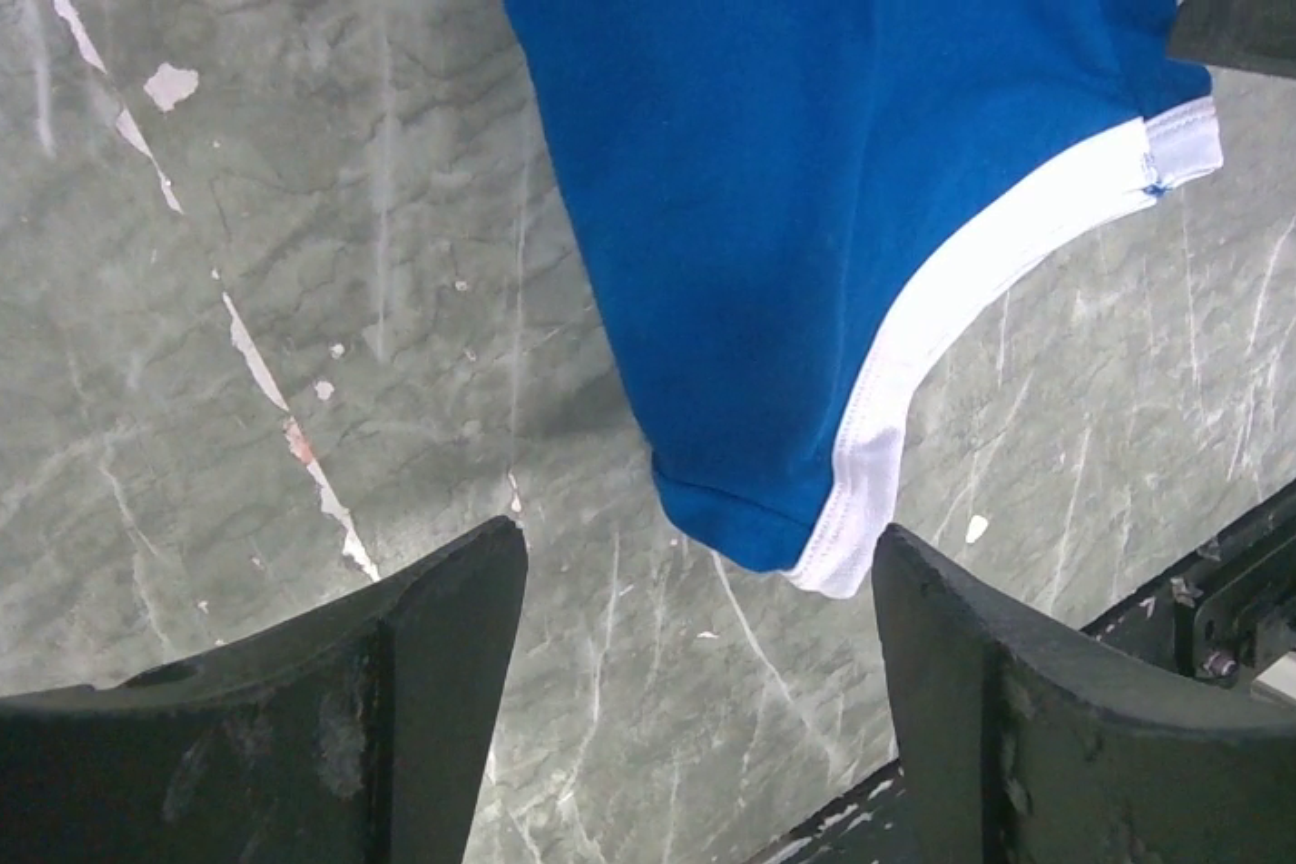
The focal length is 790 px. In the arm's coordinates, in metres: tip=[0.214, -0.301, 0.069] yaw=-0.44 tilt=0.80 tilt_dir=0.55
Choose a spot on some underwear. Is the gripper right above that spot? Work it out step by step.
Underwear: at (834, 158)
Spot straight below the gripper: (593, 461)
Offset right in the picture ~ 0.043 m
Offset up in the picture ~ 0.071 m
Picture right, in the arm's axes = (cos(yaw), sin(yaw)) = (cos(-0.44), sin(-0.44)) = (0.905, -0.426)
Picture up, in the arm's axes = (-sin(yaw), cos(yaw)) = (0.426, 0.905)
Move = offset right * picture right + offset up * picture up = 0.043 * (0.905, -0.426) + 0.071 * (0.426, 0.905) = (0.069, 0.046) m
New position = tip + move = (0.214, -0.301) + (0.069, 0.046) = (0.283, -0.255) m
Length of the move = sqrt(0.069**2 + 0.046**2) = 0.083 m
Lined up (within 0.02 m)? 0.083 >= 0.02, so no
